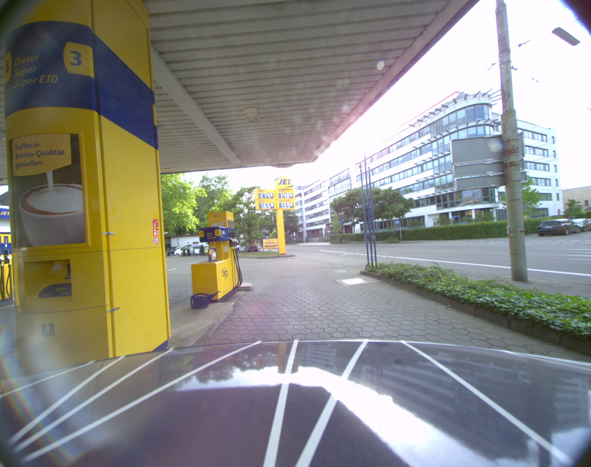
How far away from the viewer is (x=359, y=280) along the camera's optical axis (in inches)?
312

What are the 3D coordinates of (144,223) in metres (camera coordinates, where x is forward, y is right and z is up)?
(2.52, -1.84, 0.15)

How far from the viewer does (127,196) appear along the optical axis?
2299mm

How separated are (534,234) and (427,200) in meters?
15.1

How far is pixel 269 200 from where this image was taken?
2053cm

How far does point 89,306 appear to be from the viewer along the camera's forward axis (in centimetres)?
182

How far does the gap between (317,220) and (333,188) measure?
14.7 meters

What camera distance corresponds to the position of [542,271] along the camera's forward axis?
795 centimetres

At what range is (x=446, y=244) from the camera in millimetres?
22007

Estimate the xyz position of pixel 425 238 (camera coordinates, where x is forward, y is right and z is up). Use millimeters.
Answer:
(29072, 18074, -395)

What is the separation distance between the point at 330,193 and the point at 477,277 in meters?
58.6

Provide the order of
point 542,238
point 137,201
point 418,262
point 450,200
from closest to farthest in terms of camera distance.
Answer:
1. point 137,201
2. point 418,262
3. point 542,238
4. point 450,200

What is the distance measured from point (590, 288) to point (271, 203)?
742 inches

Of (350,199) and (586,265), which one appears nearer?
(586,265)

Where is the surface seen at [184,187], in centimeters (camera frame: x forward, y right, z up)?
(3519, -1910, 823)

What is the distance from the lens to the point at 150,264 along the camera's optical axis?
2.55 meters

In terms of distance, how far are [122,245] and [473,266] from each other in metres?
12.5

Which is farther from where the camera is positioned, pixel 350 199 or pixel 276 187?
pixel 350 199

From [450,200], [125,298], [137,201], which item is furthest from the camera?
[450,200]

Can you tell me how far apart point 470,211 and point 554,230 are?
16.5m

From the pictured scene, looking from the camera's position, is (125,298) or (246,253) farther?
(246,253)

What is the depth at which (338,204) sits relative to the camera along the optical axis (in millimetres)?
34698

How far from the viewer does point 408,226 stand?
3782cm
